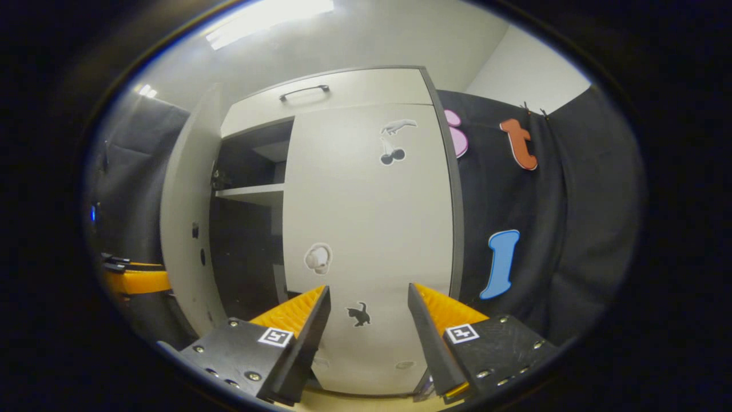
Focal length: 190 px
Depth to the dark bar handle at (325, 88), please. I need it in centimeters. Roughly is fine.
29 cm
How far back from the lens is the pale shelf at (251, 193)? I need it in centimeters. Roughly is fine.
32 cm
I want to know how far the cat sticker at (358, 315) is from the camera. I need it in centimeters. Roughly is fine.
23 cm
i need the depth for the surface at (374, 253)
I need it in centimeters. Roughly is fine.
24 cm
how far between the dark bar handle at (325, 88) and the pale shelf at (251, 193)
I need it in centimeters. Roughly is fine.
29 cm
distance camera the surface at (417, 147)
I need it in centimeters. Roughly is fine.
25 cm
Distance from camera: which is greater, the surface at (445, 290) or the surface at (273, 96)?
the surface at (273, 96)
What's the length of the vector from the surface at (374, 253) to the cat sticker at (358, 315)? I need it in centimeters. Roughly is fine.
11 cm
